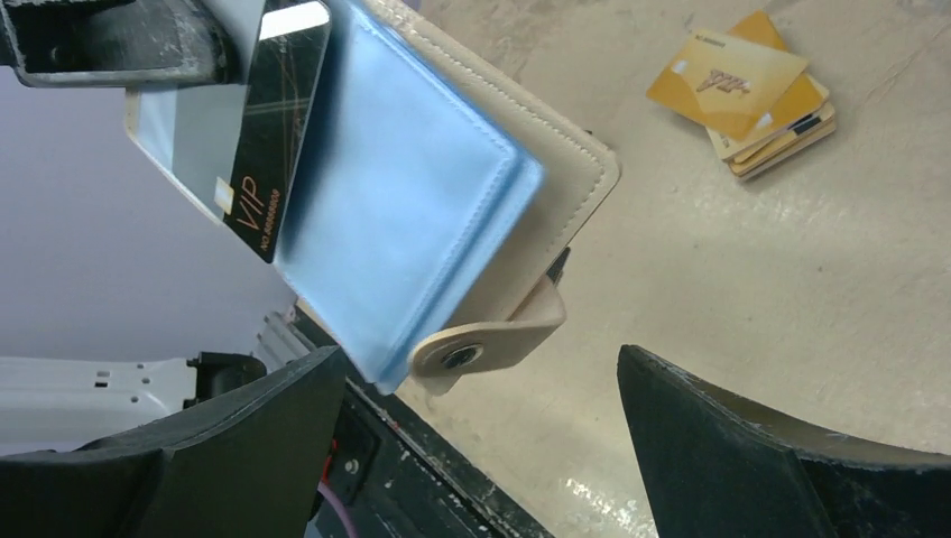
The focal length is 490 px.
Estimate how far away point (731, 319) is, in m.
0.272
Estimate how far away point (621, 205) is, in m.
0.350
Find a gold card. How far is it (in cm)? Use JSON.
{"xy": [728, 75], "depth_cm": 29.3}
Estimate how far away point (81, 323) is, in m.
0.610
